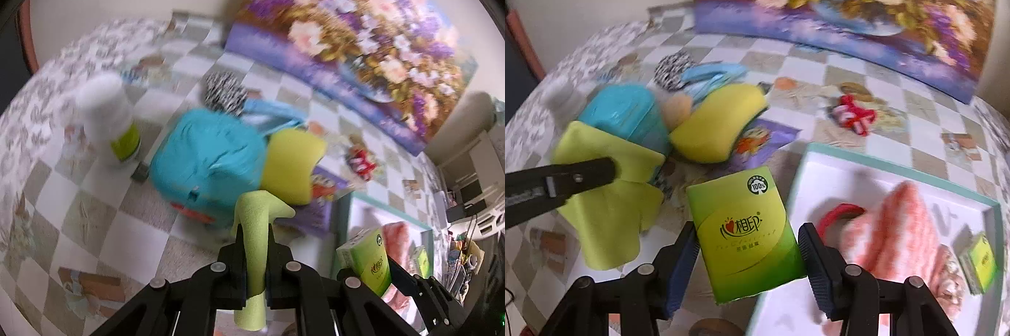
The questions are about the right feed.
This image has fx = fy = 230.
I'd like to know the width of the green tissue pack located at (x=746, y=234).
0.045 m.
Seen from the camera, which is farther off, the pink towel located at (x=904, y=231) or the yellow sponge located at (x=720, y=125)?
The yellow sponge.
